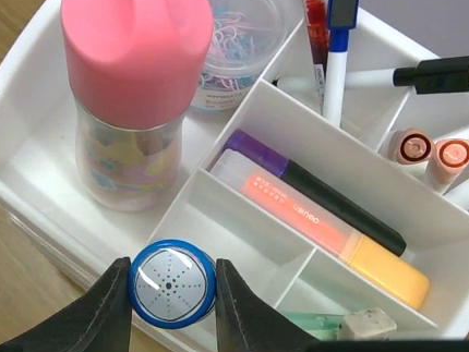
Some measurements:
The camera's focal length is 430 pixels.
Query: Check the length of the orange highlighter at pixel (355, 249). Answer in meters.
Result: 0.115 m end to end.
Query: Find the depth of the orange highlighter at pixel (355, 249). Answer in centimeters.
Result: Around 20.0 cm.
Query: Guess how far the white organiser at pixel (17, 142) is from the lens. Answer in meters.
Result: It's about 0.219 m away.
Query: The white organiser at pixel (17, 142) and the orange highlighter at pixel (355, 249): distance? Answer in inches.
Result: Roughly 6.9 in.
